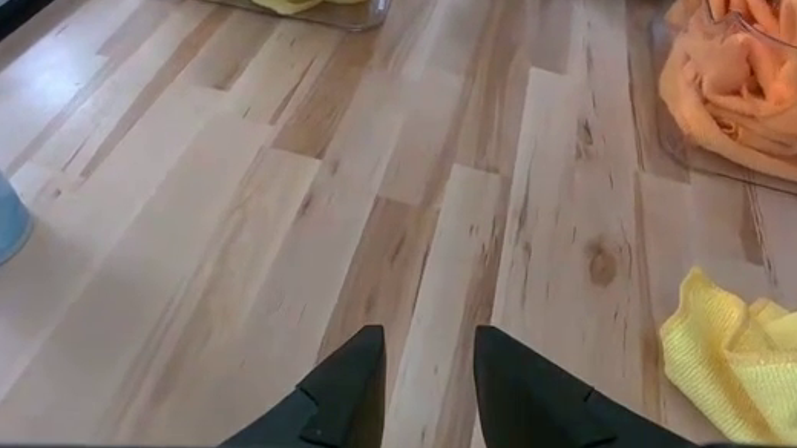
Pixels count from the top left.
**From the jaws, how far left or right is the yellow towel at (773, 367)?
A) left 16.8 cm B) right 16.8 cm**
B

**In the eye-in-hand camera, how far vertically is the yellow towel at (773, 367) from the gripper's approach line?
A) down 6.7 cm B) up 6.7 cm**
A

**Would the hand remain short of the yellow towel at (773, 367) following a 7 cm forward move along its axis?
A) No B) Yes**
B

